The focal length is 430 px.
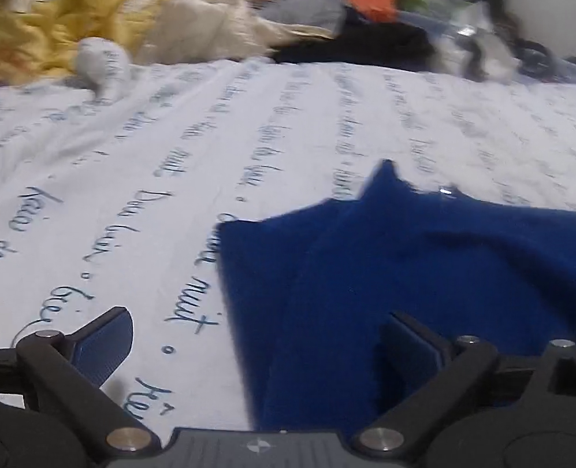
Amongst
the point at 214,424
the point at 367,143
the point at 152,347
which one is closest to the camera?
the point at 214,424

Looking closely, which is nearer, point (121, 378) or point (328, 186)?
point (121, 378)

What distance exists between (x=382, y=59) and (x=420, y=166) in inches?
15.56

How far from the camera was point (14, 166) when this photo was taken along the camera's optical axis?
292 millimetres

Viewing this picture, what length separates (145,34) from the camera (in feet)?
1.991

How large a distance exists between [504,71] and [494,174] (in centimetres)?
52.4

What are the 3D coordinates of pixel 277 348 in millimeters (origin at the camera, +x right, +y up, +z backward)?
(-4, -45, -167)

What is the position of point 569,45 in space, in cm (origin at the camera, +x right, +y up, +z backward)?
(169.3, 107.4, -196.3)

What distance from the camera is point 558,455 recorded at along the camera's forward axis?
0.163ft

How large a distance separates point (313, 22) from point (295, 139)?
579 mm

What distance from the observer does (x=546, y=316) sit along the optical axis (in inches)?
5.99

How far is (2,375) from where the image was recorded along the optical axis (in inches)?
3.11

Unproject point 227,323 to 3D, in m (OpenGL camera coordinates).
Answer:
(-0.027, -0.041, -0.192)

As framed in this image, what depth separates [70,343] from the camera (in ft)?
0.342

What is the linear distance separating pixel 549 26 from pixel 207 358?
281.7 centimetres

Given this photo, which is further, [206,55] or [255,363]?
[206,55]

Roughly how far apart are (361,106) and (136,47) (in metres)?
0.388

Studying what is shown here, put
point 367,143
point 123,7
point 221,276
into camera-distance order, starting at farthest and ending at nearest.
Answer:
point 123,7, point 367,143, point 221,276

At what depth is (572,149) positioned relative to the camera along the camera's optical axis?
39.8 centimetres

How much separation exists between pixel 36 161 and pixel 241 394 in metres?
0.250

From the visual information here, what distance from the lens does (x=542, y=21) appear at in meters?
2.083

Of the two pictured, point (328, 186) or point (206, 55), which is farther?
point (206, 55)

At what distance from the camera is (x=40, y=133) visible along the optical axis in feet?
1.131
